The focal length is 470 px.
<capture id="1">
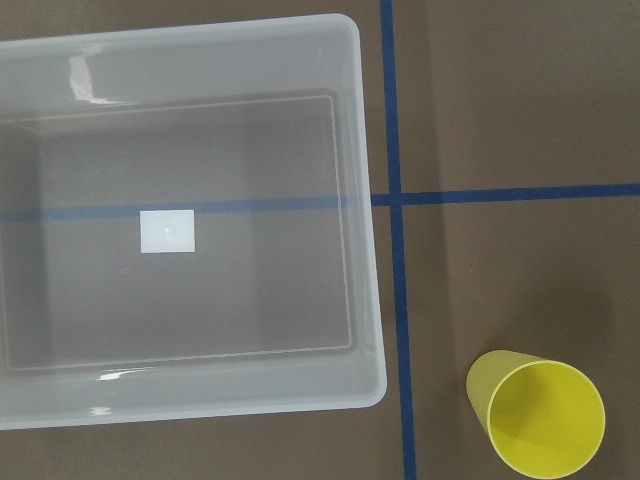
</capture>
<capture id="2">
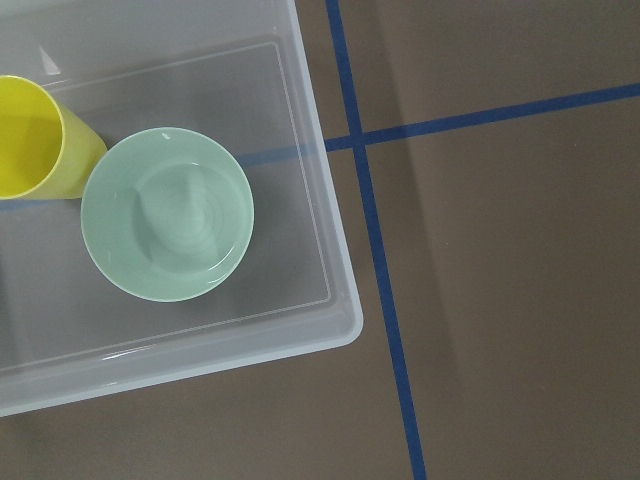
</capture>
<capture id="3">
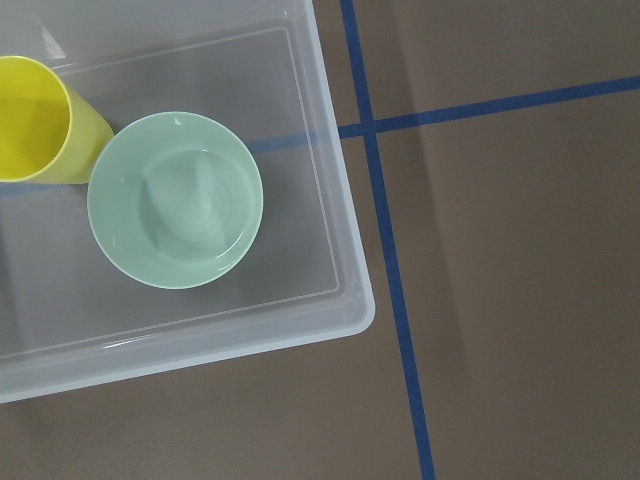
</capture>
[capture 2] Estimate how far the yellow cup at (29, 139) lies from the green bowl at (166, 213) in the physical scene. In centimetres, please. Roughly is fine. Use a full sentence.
The 3D distance between the green bowl at (166, 213) and the yellow cup at (29, 139) comes to 11 centimeters.
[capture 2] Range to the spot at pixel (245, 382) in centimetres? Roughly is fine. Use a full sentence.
The spot at pixel (245, 382) appears at a camera distance of 36 centimeters.
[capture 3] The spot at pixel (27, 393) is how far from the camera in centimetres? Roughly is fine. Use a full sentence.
The spot at pixel (27, 393) has a depth from the camera of 25 centimeters.
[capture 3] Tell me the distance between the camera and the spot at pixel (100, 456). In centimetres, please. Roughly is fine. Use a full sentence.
Judging by eye, the spot at pixel (100, 456) is 35 centimeters from the camera.
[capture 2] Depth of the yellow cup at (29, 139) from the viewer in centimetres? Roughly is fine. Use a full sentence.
The scene depth at the yellow cup at (29, 139) is 34 centimeters.
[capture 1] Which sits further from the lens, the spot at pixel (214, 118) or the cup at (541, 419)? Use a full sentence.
Between the cup at (541, 419) and the spot at pixel (214, 118), the object deeper in the scene is the spot at pixel (214, 118).
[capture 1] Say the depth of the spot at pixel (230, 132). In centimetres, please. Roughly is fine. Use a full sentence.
The camera is separated from the spot at pixel (230, 132) by 42 centimeters.
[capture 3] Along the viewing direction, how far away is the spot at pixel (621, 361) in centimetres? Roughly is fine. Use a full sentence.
The camera is separated from the spot at pixel (621, 361) by 35 centimeters.
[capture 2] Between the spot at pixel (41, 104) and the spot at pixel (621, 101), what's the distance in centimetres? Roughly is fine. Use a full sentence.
distance from the spot at pixel (41, 104) to the spot at pixel (621, 101) is roughly 43 centimeters
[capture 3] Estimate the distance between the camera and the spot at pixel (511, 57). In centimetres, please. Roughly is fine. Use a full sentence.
The estimated depth of the spot at pixel (511, 57) from the camera is 36 centimeters.
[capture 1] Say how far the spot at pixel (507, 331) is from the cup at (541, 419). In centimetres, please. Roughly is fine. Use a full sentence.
From the spot at pixel (507, 331) to the cup at (541, 419) it is 7 centimeters.
